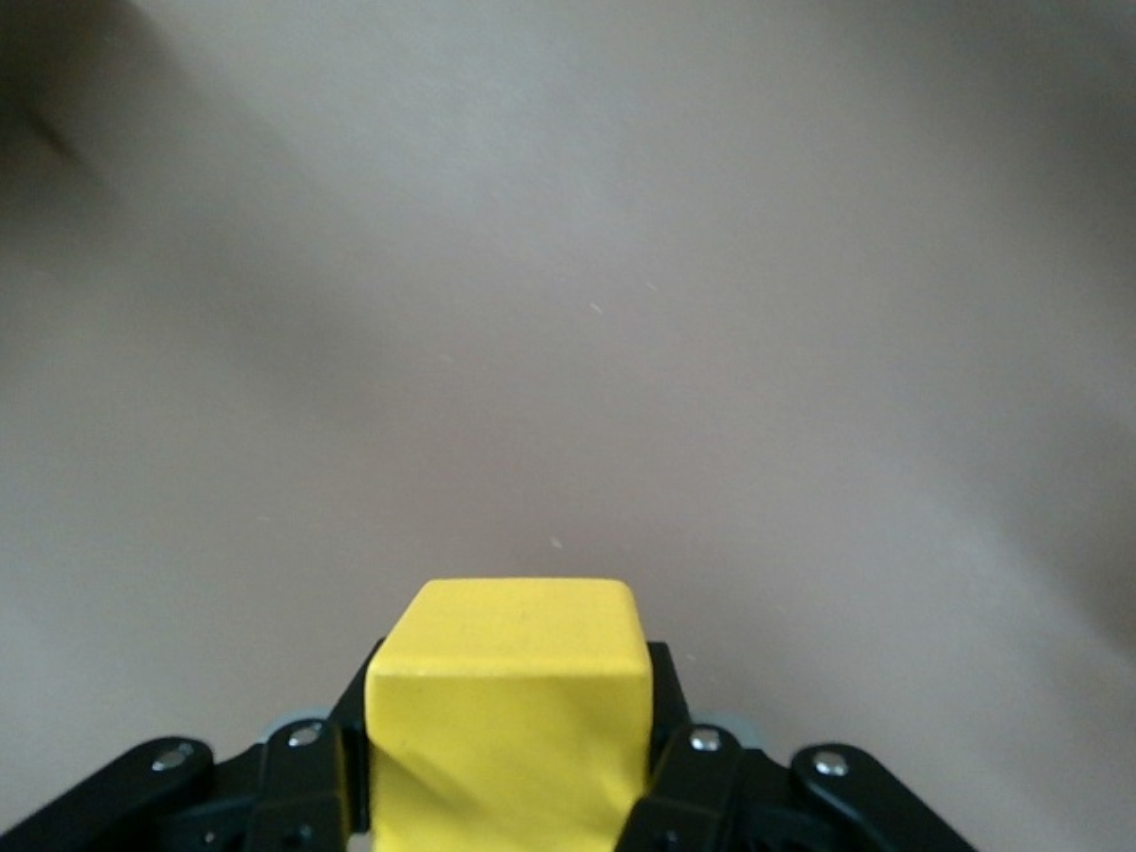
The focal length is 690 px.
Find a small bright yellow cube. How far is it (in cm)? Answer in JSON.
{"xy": [510, 684], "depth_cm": 10.8}
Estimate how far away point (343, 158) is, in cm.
41.0
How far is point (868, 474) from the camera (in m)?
0.402
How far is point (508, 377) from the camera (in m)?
0.415
